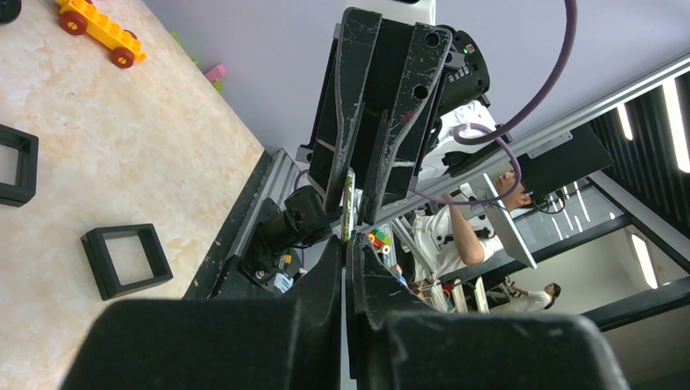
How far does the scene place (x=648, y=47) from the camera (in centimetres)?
72.8

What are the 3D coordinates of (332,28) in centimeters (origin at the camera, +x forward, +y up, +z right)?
(72.2, 34.3, -3.8)

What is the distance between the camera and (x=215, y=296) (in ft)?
1.506

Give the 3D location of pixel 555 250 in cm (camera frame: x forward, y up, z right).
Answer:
(446.9, -71.3, 262.1)

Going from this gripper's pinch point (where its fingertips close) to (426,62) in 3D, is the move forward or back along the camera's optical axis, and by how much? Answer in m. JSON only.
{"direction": "forward", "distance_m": 0.040}

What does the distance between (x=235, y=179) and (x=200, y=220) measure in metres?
0.141

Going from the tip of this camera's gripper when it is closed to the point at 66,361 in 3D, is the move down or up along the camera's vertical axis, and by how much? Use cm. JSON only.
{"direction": "down", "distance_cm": 11.9}

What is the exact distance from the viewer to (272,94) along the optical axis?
799 millimetres

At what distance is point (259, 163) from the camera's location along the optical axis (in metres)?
0.748

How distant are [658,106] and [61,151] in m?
4.250

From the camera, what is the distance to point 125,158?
43.7 centimetres

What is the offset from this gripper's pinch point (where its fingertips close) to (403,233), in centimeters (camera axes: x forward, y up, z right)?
(128.8, -13.8, 21.4)

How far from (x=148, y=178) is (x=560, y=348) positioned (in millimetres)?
512

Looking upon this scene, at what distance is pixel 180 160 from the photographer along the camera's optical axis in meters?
0.525

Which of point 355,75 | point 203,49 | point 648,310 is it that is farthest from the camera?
point 648,310

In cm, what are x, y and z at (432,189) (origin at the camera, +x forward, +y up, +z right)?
(89.1, 1.4, 20.7)

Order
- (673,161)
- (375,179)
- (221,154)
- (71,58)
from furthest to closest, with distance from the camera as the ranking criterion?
(673,161) → (221,154) → (71,58) → (375,179)

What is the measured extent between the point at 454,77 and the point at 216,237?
0.406 m

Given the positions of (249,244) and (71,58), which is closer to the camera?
(71,58)

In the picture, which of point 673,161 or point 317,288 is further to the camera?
point 673,161

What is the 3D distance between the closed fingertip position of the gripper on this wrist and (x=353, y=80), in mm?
86

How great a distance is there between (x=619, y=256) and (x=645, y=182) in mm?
897

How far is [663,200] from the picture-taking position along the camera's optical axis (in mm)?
3750

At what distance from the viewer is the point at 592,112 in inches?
30.79

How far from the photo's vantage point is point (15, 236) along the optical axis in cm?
29.8

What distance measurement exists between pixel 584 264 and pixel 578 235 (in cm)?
38.1

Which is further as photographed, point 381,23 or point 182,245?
point 182,245
